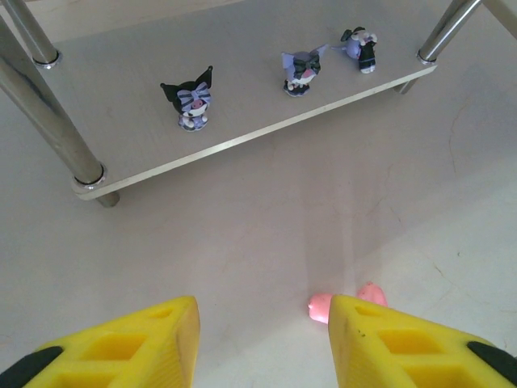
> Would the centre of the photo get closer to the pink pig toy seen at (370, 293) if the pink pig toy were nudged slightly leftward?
yes
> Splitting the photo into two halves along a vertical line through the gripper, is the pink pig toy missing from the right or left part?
left
